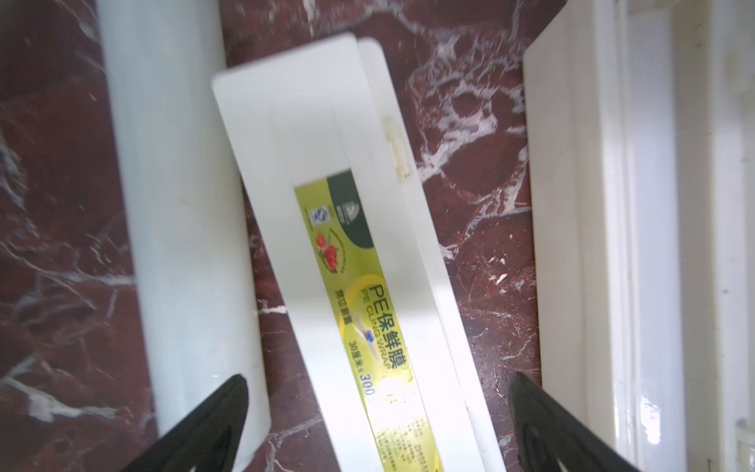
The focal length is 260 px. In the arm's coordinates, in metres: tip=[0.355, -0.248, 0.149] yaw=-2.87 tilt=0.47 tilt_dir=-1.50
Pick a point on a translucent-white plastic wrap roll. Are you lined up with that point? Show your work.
Translucent-white plastic wrap roll: pixel (161, 36)
Where the gripper would land: (368, 338)
Offset right in the image: about -0.123 m
Offset up in the image: about 0.164 m
Image right, in the arm's axes = (cos(yaw), sin(yaw)) = (cos(-2.87), sin(-2.87)) = (-0.963, -0.268)
Image up, in the arm's axes = (-sin(yaw), cos(yaw)) = (0.268, -0.963)
Move = offset right * image right + offset up * image up = -0.123 * (-0.963, -0.268) + 0.164 * (0.268, -0.963) = (0.162, -0.125) m
Target = tip + move = (0.355, -0.248) + (0.162, -0.125) = (0.517, -0.373) m
Distance to move = sqrt(0.162^2 + (-0.125)^2) = 0.205 m
Lined up (within 0.02 m)? 0.205 >= 0.02, so no
